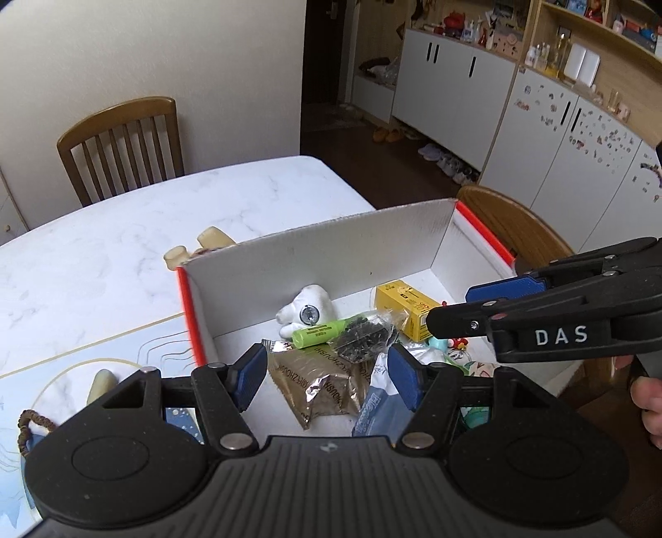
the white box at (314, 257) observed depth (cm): 28
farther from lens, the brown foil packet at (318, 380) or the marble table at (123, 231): marble table
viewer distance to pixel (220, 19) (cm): 74
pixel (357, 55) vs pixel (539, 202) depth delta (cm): 91
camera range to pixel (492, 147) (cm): 161
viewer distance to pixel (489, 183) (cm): 175
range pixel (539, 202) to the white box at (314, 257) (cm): 176
